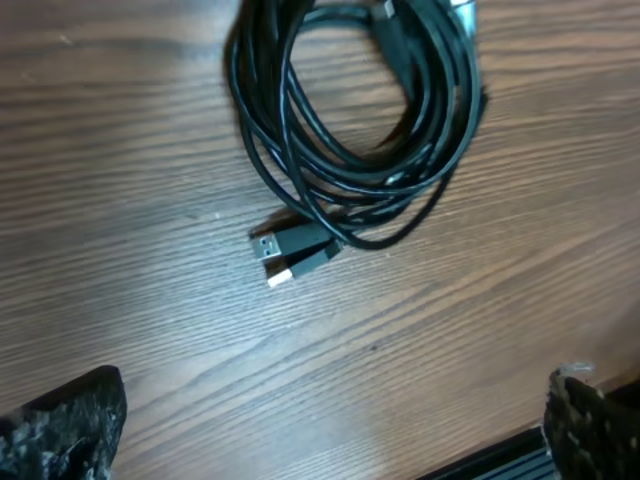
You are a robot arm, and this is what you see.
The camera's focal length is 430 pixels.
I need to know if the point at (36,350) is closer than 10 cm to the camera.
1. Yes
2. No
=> 2. No
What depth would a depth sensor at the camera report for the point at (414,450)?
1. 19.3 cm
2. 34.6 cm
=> 2. 34.6 cm
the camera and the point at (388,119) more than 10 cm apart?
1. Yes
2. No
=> 1. Yes
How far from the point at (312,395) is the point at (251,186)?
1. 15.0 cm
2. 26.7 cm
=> 1. 15.0 cm
